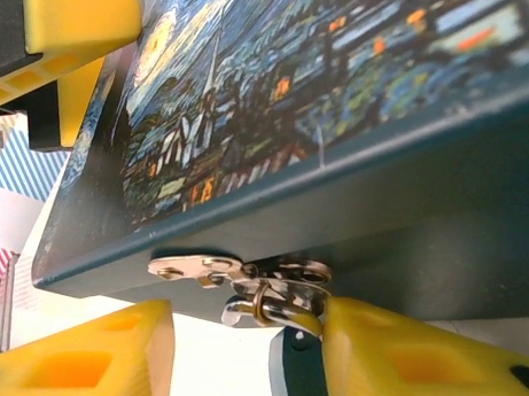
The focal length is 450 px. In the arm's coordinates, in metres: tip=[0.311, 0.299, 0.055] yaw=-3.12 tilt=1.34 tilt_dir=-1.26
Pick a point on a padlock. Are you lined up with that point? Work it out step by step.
Padlock: pixel (293, 393)
Where the gripper would land if lowered straight down: (246, 320)
Gap right in the picture ≈ -0.007 m, ignoring height (the point only appears right of the landing spot because of the viewpoint)
Gap up in the picture ≈ -0.010 m
Picture right, in the arm's axes = (cos(yaw), sin(yaw)) = (cos(-3.12), sin(-3.12)) = (-1.000, -0.022)
Picture up, in the arm's axes = (-sin(yaw), cos(yaw)) = (0.022, -1.000)
Move = gap right × picture right + gap up × picture up = -0.007 × (-1.000, -0.022) + (-0.010) × (0.022, -1.000) = (0.007, 0.010) m
New position = tip + move = (0.311, 0.299) + (0.007, 0.010) = (0.318, 0.309) m
Distance to move = √(0.007² + 0.010²) = 0.012 m
Lined up (within 0.02 m)? 0.012 < 0.02, so yes
